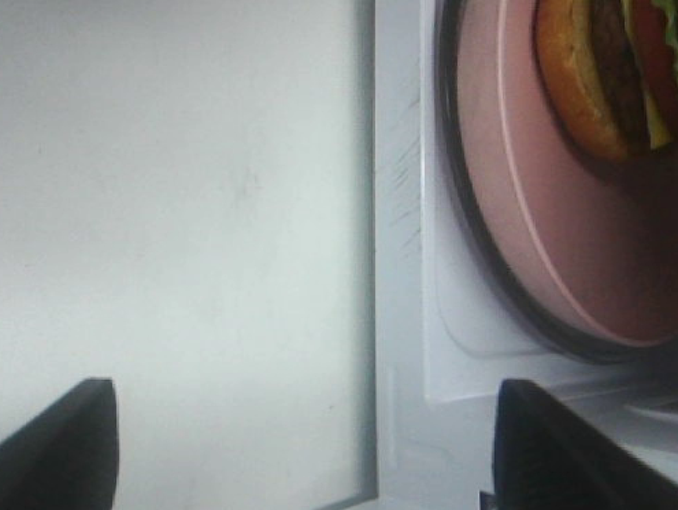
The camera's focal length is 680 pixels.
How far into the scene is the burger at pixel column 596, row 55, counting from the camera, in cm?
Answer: 29.2 cm.
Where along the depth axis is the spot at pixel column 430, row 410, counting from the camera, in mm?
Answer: 254 mm.
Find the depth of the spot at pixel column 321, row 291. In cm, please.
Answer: 30.2 cm.
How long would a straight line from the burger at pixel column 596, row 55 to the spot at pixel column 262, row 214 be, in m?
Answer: 0.155 m.
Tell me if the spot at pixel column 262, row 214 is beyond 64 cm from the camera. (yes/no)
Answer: No.
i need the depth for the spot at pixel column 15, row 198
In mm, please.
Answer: 222 mm.
